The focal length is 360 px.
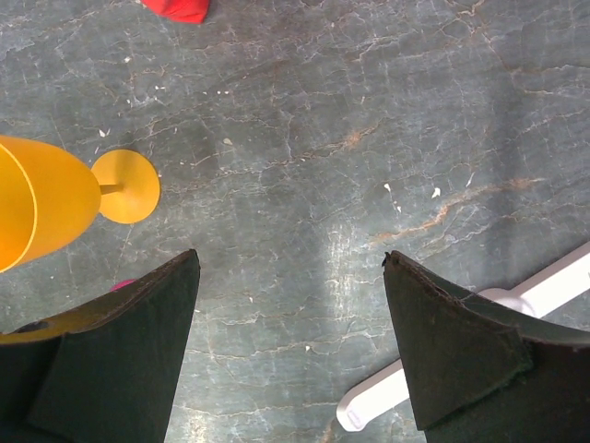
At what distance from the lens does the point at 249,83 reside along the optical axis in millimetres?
340

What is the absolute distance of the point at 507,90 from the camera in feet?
1.080

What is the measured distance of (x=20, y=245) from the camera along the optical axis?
245 mm

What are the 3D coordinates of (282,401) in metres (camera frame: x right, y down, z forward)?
(-0.013, 0.197, 0.393)

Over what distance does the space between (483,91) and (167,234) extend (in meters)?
0.336

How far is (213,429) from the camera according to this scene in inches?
15.88

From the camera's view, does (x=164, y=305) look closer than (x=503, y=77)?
Yes

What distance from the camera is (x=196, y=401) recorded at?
0.398 metres

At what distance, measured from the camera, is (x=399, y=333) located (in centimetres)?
13.1

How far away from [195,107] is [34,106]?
0.164 meters

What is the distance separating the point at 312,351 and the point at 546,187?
282mm

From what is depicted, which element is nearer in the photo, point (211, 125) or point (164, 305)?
point (164, 305)

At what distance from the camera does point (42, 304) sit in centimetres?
38.9

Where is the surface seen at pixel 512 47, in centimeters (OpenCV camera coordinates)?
(19.7, -15.9, 32.3)

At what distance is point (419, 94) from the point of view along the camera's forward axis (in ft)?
1.095

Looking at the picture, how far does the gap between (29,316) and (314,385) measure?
32.2 centimetres

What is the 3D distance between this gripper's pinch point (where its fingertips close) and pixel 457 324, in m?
0.077

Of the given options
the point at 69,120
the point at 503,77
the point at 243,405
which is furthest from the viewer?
the point at 243,405

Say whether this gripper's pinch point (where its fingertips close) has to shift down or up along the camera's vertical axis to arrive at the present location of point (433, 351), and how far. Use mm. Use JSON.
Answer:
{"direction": "down", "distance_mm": 19}

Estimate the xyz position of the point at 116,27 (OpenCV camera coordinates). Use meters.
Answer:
(-0.169, -0.185, 0.338)

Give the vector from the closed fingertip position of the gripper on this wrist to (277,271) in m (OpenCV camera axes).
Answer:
(-0.016, 0.033, 0.219)

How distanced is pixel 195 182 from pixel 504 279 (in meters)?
0.324

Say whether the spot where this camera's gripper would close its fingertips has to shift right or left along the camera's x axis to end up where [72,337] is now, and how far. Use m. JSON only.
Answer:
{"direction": "left", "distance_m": 0.039}

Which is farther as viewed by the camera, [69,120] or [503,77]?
[69,120]

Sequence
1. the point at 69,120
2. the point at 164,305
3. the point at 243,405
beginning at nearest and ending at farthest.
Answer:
the point at 164,305
the point at 69,120
the point at 243,405

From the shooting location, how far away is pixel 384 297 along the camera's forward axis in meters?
0.367

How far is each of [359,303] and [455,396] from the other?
0.945ft
